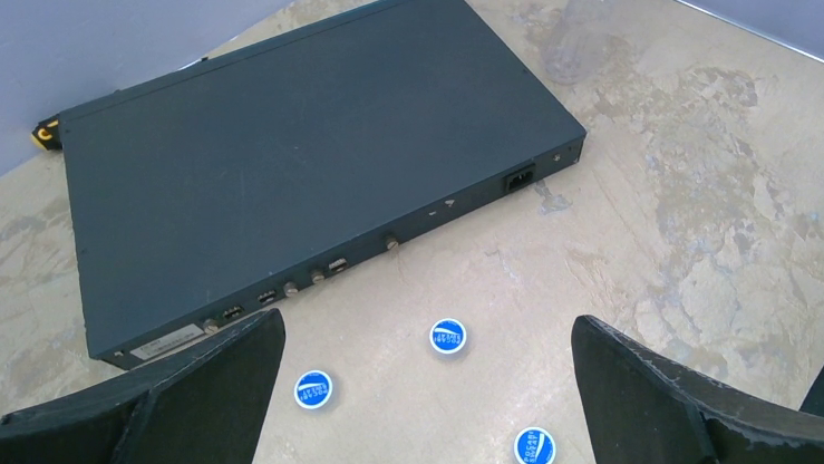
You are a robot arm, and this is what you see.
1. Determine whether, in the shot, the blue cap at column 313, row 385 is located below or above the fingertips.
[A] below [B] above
A
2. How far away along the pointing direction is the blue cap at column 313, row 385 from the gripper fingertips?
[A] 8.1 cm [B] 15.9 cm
A
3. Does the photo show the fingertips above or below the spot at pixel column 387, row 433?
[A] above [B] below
A
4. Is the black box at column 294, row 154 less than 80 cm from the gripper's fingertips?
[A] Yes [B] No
A
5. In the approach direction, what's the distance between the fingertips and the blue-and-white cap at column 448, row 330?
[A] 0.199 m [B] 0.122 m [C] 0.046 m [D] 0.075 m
B
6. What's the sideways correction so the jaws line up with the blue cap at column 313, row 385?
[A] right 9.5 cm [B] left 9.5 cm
B
